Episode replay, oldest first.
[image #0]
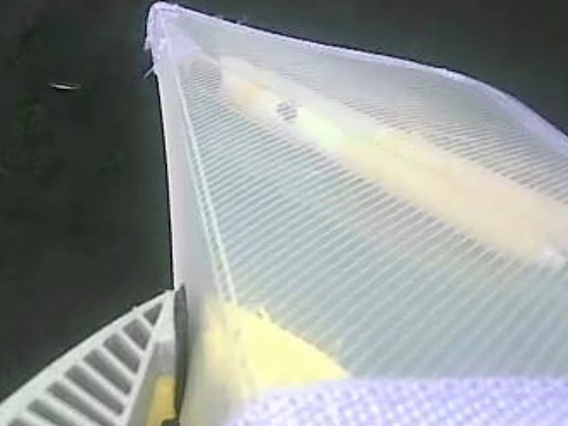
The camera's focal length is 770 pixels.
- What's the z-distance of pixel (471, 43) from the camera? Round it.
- About 30 cm from the camera.
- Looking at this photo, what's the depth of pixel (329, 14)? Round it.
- About 29 cm.
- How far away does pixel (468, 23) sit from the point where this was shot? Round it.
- Close to 30 cm.
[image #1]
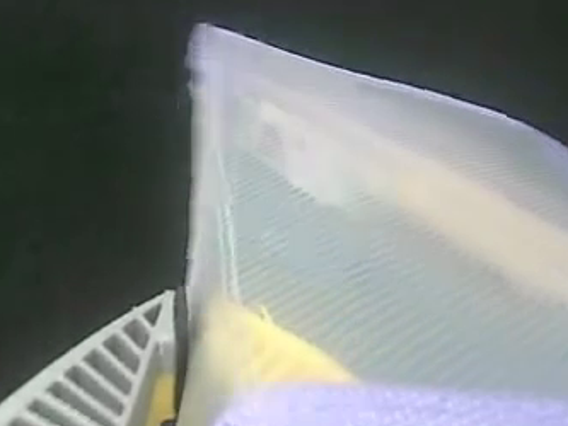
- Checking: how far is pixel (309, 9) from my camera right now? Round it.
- I'd estimate 29 cm.
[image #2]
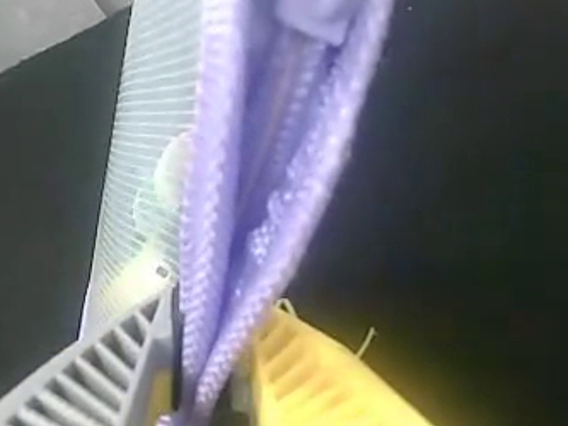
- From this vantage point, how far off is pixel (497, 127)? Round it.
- 32 cm, roughly.
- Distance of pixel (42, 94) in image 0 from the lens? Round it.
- 28 cm, roughly.
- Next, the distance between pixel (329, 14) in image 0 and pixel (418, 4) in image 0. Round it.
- Roughly 4 cm in a straight line.
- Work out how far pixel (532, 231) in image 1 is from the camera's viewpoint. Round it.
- Pixel (532, 231) in image 1 sits about 25 cm away.
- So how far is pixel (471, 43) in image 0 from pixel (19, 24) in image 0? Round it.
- It's about 17 cm.
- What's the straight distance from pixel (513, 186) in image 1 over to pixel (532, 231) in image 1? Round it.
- 2 cm
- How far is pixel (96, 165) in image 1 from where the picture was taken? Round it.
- The camera is 27 cm from pixel (96, 165) in image 1.
